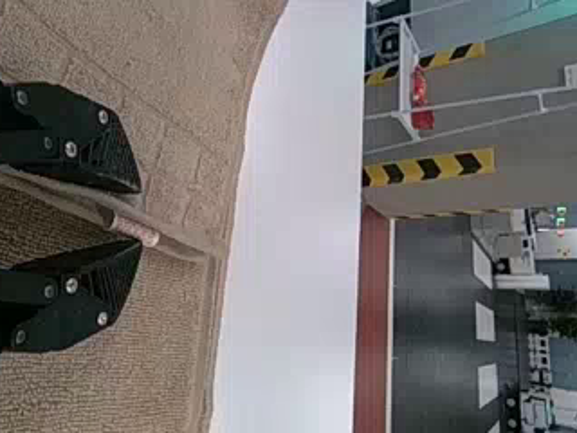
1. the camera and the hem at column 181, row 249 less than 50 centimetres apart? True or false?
True.
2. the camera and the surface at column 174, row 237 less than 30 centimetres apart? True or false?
True.
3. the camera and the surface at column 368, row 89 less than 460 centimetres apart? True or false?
True.
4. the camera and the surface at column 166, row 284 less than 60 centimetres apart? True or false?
True.
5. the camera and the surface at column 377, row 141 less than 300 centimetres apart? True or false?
True.
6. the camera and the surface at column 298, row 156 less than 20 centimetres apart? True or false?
False.
